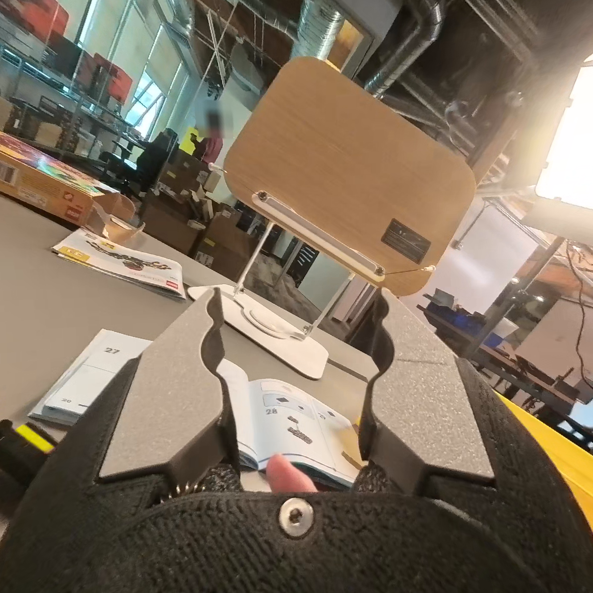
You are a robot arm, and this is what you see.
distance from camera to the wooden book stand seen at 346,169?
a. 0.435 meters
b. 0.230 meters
a
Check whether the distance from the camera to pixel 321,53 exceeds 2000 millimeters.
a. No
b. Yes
b
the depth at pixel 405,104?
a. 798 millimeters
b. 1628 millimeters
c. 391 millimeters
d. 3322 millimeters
d
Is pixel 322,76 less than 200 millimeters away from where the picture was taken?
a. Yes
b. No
b
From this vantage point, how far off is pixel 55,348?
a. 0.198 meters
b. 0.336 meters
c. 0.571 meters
a
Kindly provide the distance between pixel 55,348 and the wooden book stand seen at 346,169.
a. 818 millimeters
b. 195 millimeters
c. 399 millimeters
c
